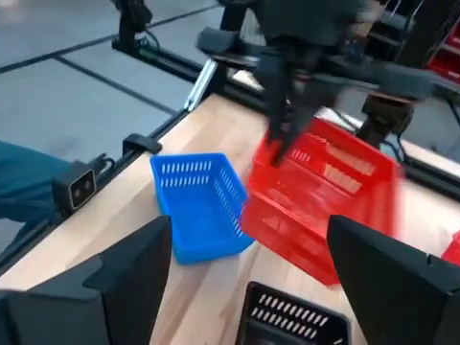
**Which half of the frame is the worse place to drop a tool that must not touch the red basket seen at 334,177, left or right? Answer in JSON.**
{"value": "right"}

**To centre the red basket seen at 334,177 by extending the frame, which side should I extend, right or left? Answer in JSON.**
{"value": "right"}

